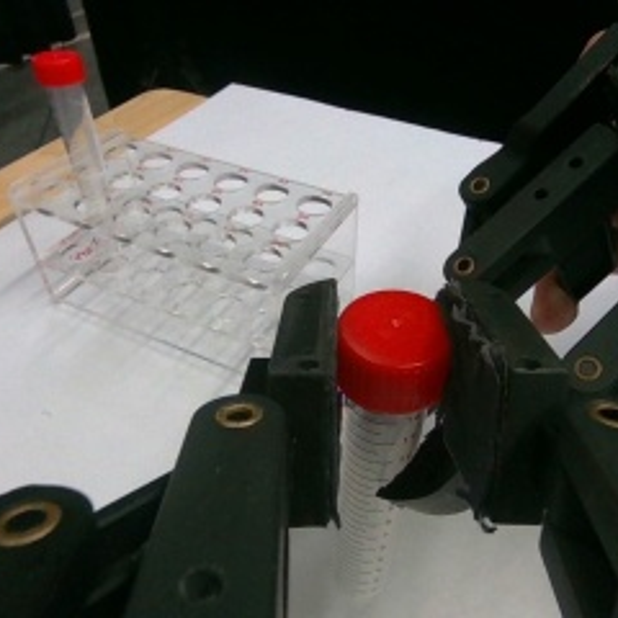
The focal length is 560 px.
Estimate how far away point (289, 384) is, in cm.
7.2
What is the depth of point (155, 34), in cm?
133.0
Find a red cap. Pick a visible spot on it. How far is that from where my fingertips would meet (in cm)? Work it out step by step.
Where the fingertips would meet: at (387, 347), depth ≈ 11.4 cm
Red cap: at (395, 341), depth ≈ 8.5 cm
Forward = object depth − fingertip depth = 8.5 − 11.4 = -2.9 cm
Right of the fingertips ≈ -0.1 cm
Down from the fingertips ≈ -0.3 cm
Distance = √(forward² + right² + down²) = √((-2.9)² + (-0.1)² + (-0.3)²) = 2.9 cm
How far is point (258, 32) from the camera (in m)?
1.164
